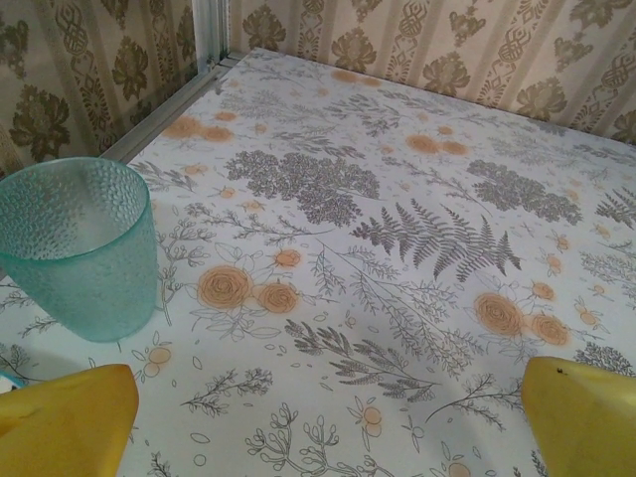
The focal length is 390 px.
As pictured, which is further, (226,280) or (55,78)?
(55,78)

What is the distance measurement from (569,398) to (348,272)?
24.0cm

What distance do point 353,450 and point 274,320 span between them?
98mm

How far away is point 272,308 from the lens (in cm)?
28.2

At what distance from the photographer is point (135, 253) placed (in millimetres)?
198

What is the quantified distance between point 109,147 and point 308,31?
32.9 centimetres

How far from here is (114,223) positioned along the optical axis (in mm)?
246

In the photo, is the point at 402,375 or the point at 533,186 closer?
the point at 402,375

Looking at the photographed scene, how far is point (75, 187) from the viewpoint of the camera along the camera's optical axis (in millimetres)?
221

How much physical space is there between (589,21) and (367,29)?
11.11 inches

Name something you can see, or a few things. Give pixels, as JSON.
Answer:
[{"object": "translucent teal plastic cup", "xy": [75, 248]}]

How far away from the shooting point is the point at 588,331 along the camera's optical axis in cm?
30.9

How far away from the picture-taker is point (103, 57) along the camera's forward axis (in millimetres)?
413

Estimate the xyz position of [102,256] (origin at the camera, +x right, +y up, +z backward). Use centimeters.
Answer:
(-10.2, -0.8, -17.9)

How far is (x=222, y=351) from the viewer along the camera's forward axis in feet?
0.835

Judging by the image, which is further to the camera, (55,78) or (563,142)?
(563,142)

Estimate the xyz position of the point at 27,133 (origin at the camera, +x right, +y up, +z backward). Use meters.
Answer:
(-0.267, 0.096, -0.348)

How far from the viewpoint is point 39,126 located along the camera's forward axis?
14.09 inches
